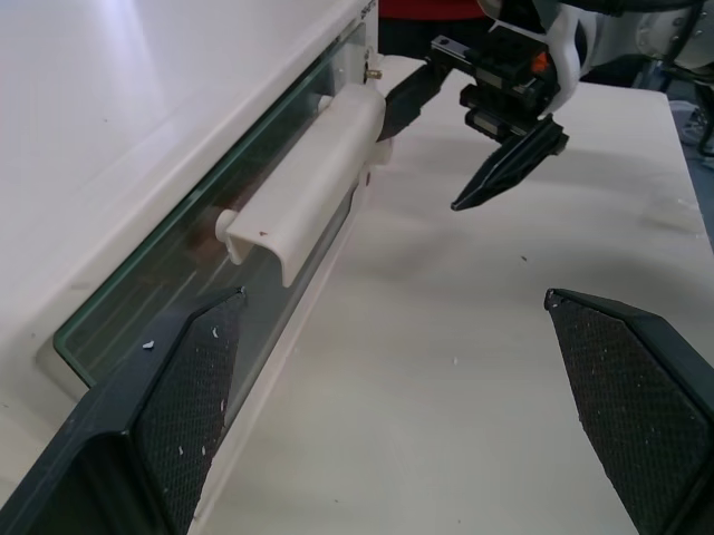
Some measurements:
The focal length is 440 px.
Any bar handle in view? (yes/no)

Yes.

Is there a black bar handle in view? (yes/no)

No.

